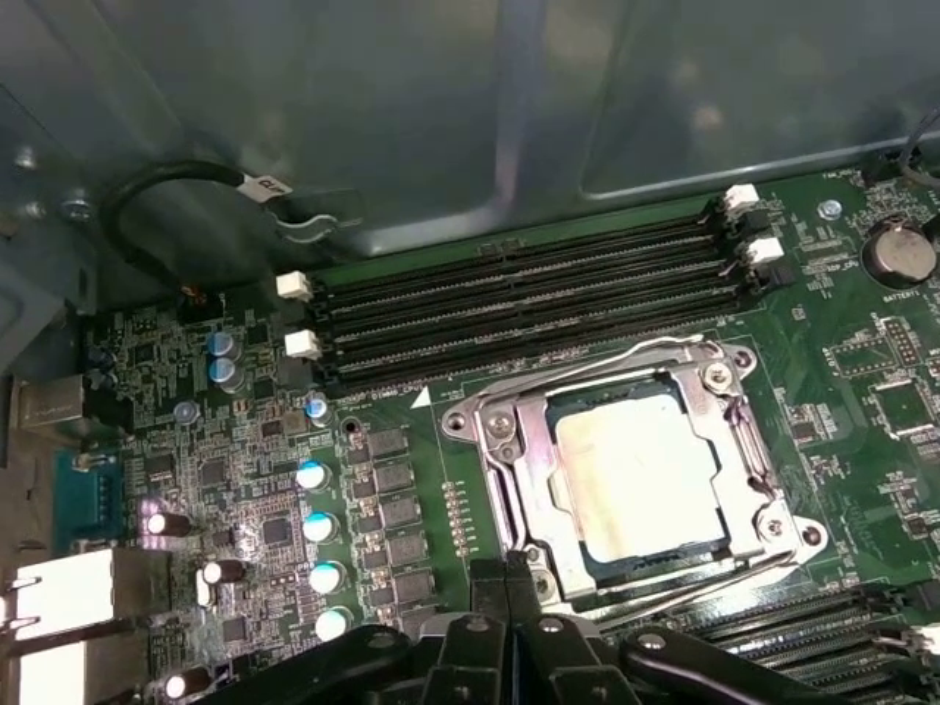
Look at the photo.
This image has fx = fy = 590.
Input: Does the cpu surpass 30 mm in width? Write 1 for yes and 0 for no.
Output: 1
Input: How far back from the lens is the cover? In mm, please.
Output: 166 mm
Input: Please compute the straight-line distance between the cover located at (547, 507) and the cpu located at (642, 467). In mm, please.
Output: 30 mm
